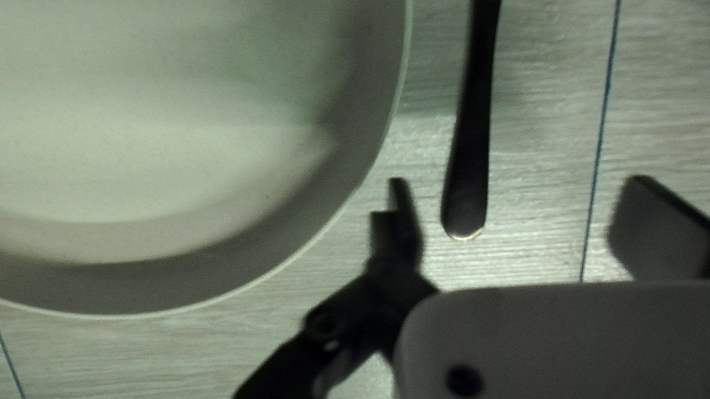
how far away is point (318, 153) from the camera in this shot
18.2 centimeters.

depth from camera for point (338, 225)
19.7 centimeters.

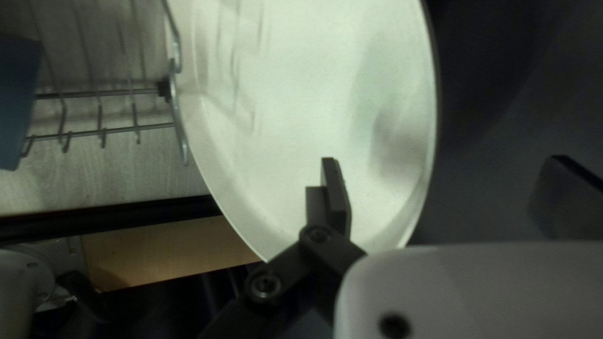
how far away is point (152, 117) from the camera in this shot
33.1 centimeters.

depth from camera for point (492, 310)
6.9 centimeters.

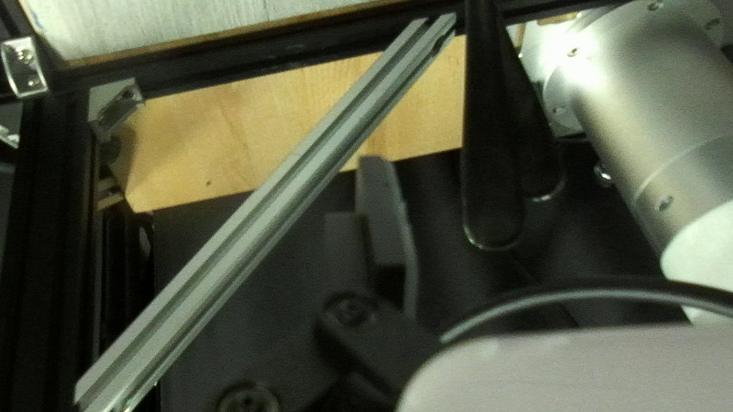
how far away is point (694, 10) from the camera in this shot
45.0 centimeters.

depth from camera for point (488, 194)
23.4 centimeters.

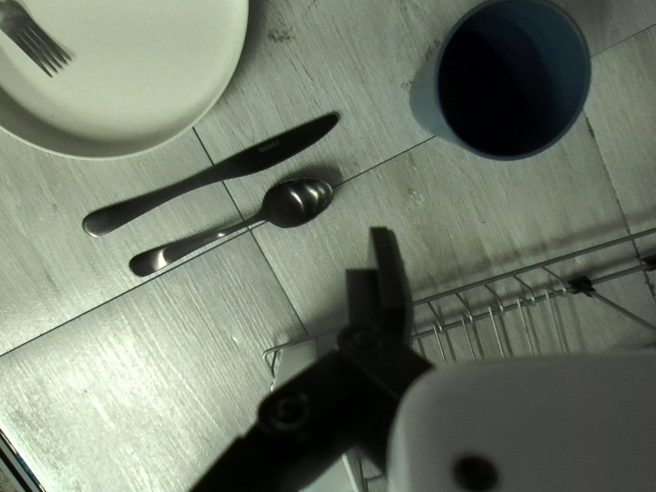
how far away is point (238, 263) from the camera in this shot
44.5 centimeters.

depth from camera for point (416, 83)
37.3 centimeters.

